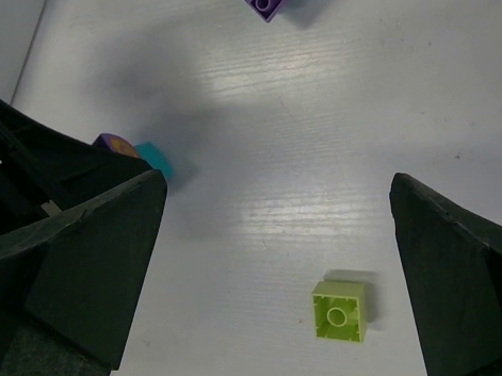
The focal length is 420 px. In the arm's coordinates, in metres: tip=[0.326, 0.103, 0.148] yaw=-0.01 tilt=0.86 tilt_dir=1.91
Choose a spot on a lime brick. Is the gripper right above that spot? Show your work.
Lime brick: pixel (338, 311)
Where the gripper would land: (359, 142)
Gap right in the image ≈ -0.009 m
Gap up in the image ≈ -0.112 m
Image right, in the arm's axes = (cos(yaw), sin(yaw)) = (cos(-0.01), sin(-0.01)) = (1.000, -0.010)
Image up, in the arm's axes = (-sin(yaw), cos(yaw)) = (0.010, 1.000)
Move = gap right × image right + gap up × image up = -0.009 × (1.000, -0.010) + (-0.112) × (0.010, 1.000) = (-0.010, -0.112) m
Target = tip + move = (0.326, 0.103) + (-0.010, -0.112) = (0.316, -0.009) m
Length of the move = √((-0.010)² + (-0.112)²) = 0.112 m
Lined up (within 0.02 m)? 0.112 ≥ 0.02, so no
